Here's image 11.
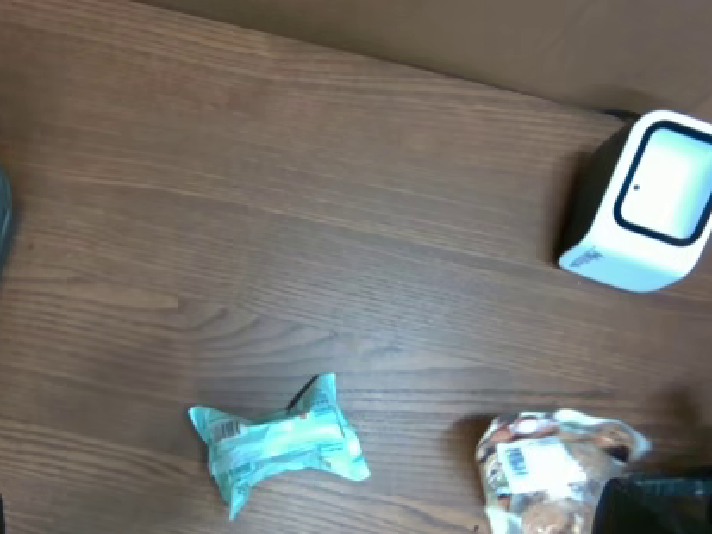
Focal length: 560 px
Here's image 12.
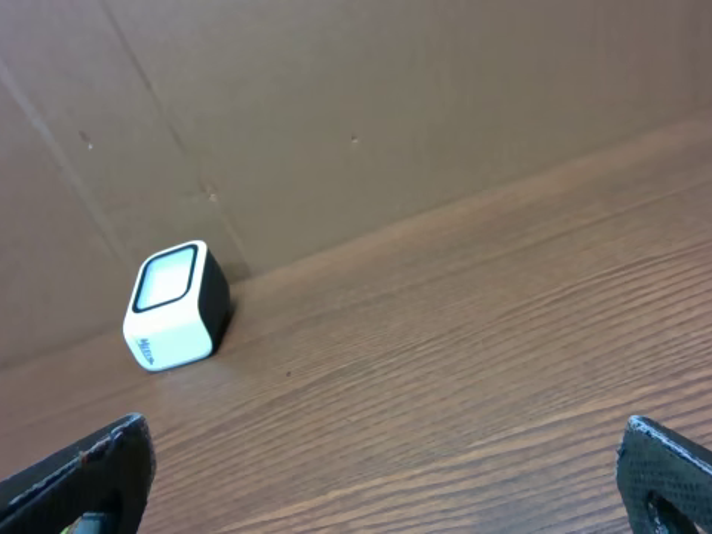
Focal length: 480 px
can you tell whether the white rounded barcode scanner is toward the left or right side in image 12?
left
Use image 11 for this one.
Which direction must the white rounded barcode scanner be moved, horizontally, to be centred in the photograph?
left
